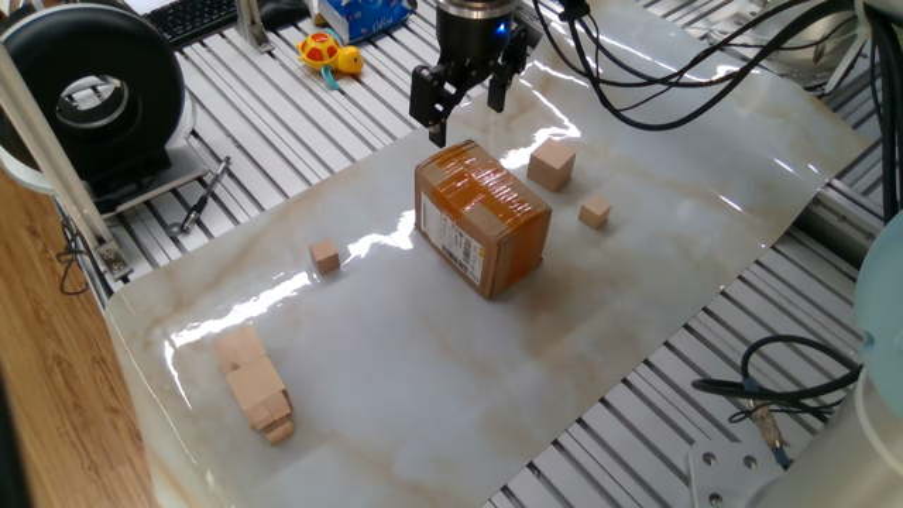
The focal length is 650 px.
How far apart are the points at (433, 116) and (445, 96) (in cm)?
2.3
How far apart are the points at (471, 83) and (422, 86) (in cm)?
6.6
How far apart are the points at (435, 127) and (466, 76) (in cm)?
6.5
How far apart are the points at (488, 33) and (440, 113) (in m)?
0.101
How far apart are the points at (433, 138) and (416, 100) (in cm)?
5.2
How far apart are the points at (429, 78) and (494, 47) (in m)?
0.069
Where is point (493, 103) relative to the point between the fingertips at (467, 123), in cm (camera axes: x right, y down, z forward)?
3.0, -2.6, 1.5
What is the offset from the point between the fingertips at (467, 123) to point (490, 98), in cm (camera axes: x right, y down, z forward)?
2.7, -3.2, 1.4
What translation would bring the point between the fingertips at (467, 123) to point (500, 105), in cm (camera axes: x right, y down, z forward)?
3.7, -2.2, 0.6
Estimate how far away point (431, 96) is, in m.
0.649
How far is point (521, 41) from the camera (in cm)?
69.5
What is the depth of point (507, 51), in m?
0.724
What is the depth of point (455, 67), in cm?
64.8
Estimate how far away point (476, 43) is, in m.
0.619
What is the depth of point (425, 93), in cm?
64.6
